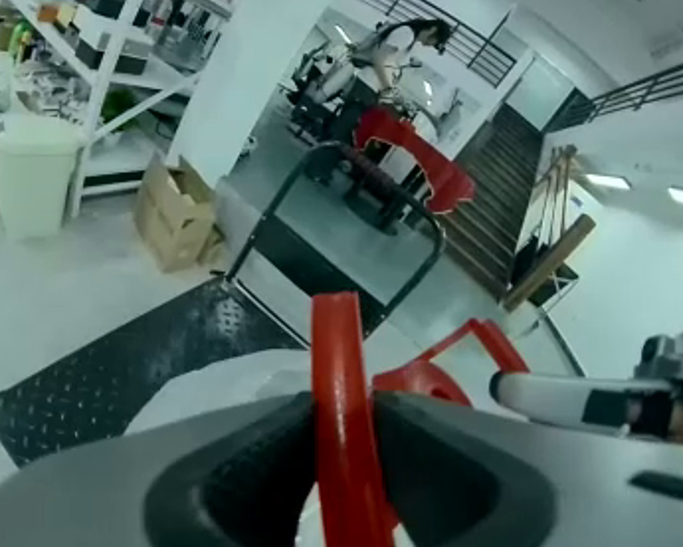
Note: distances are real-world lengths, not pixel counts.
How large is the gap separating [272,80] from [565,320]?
437.8 centimetres

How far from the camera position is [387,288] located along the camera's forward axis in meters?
1.622

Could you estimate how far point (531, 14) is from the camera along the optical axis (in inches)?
182.64

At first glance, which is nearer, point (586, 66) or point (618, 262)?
point (618, 262)

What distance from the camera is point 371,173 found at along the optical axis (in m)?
0.818

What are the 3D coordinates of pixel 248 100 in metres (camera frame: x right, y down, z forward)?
(-0.415, -0.758, 1.158)

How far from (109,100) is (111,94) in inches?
1.38

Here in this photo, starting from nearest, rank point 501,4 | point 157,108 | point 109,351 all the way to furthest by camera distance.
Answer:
point 109,351 < point 157,108 < point 501,4

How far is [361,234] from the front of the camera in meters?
2.002

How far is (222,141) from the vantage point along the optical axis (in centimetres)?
124.1

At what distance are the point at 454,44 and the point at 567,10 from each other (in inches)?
98.64

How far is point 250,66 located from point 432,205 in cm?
138.5

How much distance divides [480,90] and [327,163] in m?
5.111

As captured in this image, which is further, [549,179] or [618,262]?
[549,179]

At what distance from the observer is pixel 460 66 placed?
200.90 inches

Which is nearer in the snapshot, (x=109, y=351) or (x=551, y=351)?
(x=109, y=351)

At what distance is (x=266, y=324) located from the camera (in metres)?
1.057

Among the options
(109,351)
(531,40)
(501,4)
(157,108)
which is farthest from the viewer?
(531,40)

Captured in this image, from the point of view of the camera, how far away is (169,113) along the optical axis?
55.16 inches

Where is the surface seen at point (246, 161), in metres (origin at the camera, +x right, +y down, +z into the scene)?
(-0.607, -0.704, 1.764)

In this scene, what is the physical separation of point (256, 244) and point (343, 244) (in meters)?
0.803

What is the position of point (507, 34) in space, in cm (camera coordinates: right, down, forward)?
(412.4, -586.0, 546.7)

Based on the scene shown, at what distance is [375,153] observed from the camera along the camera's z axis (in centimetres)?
233.5
